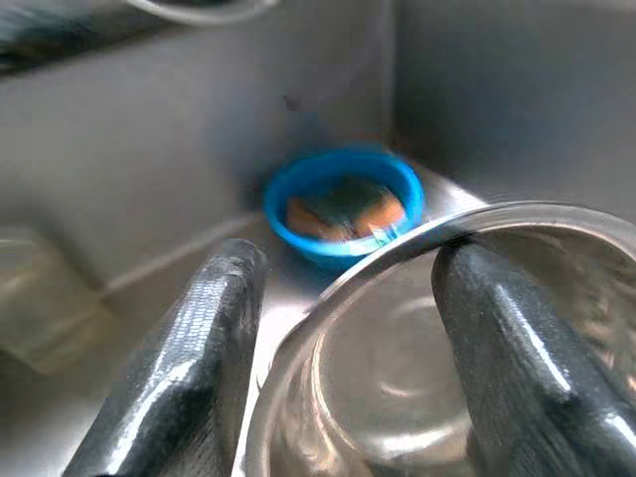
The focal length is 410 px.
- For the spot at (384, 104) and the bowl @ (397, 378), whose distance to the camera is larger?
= spot at (384, 104)
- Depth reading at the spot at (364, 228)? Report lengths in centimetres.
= 40.8
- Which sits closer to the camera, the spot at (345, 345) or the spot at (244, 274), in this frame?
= spot at (244, 274)
